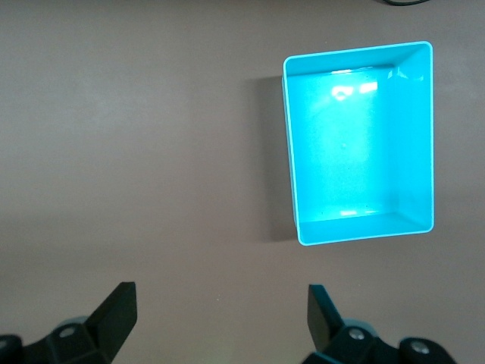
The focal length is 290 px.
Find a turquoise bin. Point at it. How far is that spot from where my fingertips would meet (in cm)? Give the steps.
Where the fingertips would meet: at (225, 290), depth ≈ 16.4 cm
Turquoise bin: at (359, 104), depth ≈ 57.7 cm
Forward = object depth - fingertip depth = 57.7 - 16.4 = 41.3 cm
Right of the fingertips ≈ 23.8 cm
Down from the fingertips ≈ -21.6 cm
Straight-line distance = √(forward² + right² + down²) = √(41.3² + 23.8² + (-21.6)²) = 52.3 cm
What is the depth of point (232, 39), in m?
0.558
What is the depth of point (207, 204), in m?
0.609
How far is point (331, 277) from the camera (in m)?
0.635
